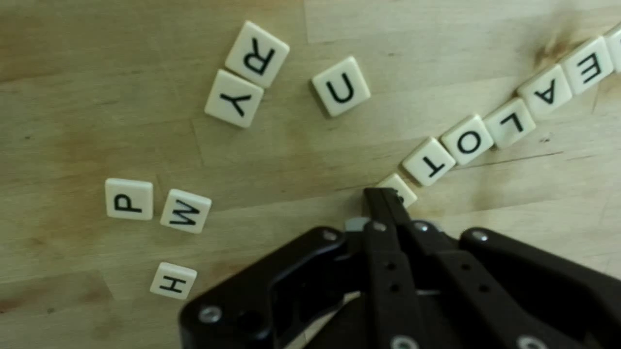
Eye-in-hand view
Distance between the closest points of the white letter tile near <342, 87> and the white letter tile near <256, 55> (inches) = 0.5
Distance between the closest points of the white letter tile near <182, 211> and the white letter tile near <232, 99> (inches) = 1.5
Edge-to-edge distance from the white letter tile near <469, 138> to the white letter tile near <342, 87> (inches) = 1.6
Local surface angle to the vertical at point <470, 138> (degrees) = 84
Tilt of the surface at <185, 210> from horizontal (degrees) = 1
